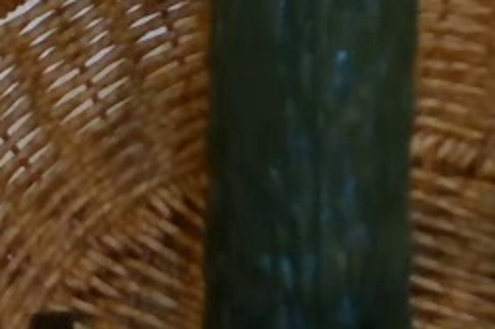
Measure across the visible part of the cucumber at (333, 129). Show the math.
Actual span ~ 3.7 cm
Endpoints: (210, 128), (410, 130)
Span in pixels = sqrt((410 - 210)**2 + (130 - 128)**2) = 200 px
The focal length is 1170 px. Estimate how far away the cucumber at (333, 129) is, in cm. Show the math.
Distance from the camera = focal length * actual span / span in pixels = 1170 * 3.7 / 200 = 21.6 cm
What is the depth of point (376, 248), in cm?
21.0
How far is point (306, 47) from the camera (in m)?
0.212
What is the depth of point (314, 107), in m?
0.211
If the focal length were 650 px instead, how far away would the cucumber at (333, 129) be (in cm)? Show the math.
Distance from the camera = focal length * actual span / span in pixels = 650 * 3.7 / 200 = 12.0 cm
